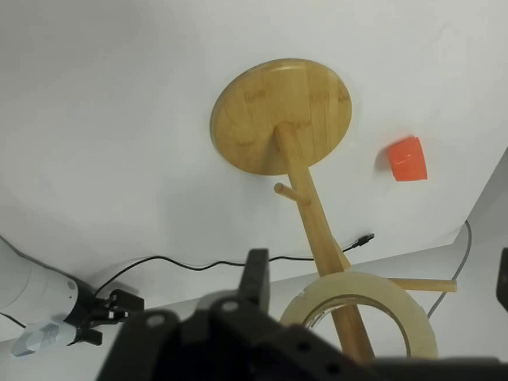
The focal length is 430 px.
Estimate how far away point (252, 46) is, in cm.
41.3
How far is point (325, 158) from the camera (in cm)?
57.0
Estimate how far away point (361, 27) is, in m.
0.43
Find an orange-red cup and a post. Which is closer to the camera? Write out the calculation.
Orange-red cup: at (407, 158), depth ≈ 56.0 cm
Post: at (316, 220), depth ≈ 40.0 cm
Comparison: 40.0 < 56.0
Answer: post
